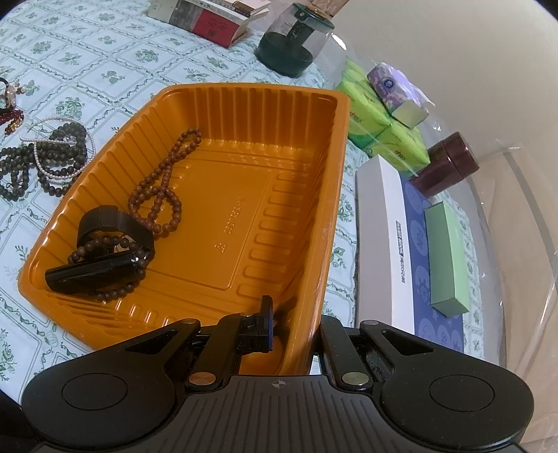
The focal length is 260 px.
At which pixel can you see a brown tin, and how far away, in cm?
[446, 167], 48.7 cm

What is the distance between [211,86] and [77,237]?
0.194 meters

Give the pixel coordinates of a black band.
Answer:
[104,222]

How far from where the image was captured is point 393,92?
0.424 meters

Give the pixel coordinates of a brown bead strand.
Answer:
(164, 194)

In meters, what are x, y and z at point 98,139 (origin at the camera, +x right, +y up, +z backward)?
(-0.194, 0.111, -0.217)

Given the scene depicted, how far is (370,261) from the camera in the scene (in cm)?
32.6

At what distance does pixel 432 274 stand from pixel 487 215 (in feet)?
3.671

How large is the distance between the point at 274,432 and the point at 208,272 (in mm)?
158

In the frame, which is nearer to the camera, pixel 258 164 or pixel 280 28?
pixel 258 164

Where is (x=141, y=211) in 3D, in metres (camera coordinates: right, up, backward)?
(-0.123, 0.027, -0.212)

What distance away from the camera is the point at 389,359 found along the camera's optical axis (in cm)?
6.0

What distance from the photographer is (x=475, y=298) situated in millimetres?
594

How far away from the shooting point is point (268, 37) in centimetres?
40.8

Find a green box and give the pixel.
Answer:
(446,261)

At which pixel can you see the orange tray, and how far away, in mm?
[296,194], 225 mm

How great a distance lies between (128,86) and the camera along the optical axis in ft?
0.850

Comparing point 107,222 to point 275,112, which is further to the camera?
point 275,112

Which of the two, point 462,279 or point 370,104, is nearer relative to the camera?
point 462,279

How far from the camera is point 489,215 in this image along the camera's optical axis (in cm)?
102.7

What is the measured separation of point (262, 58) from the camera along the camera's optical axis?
434 millimetres
